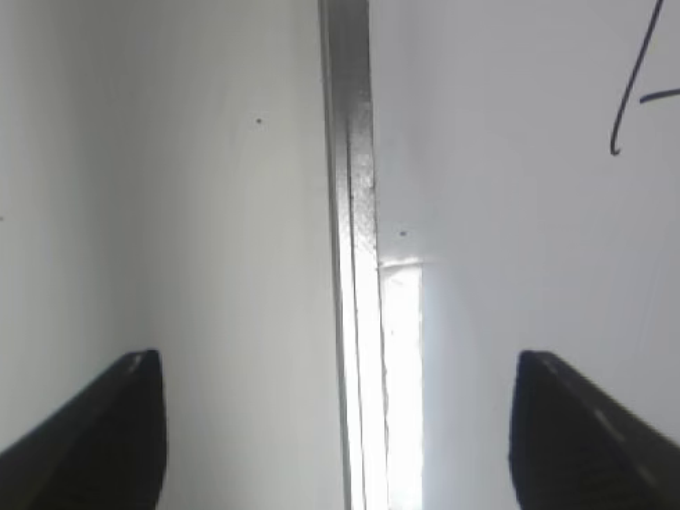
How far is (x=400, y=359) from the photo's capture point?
30.5 cm

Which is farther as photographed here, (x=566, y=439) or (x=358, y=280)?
(x=358, y=280)

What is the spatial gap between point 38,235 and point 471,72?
0.19 meters

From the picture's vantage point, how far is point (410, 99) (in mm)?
278

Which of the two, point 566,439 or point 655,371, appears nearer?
point 566,439

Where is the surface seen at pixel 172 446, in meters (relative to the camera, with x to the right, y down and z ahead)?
(-0.075, 0.086, 0.311)

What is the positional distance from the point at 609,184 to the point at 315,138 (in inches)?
4.94

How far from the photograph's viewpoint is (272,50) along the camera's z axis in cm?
27.2

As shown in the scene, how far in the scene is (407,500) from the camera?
322 millimetres

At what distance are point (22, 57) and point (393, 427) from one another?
0.726 ft

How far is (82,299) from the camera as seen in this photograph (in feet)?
0.96

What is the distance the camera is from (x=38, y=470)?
7.9 centimetres

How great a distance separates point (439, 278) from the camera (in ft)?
0.98

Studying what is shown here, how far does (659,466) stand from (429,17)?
22.2 cm

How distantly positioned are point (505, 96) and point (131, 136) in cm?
15.5

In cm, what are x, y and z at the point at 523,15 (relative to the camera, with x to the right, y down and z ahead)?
(7.4, -9.6, 27.3)

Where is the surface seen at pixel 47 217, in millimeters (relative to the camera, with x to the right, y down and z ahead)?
(-122, -16, 282)

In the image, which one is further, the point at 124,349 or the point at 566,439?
the point at 124,349

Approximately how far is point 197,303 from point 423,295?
0.10 meters

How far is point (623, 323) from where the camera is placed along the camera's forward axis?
30.8 cm

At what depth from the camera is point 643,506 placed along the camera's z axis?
0.08 meters
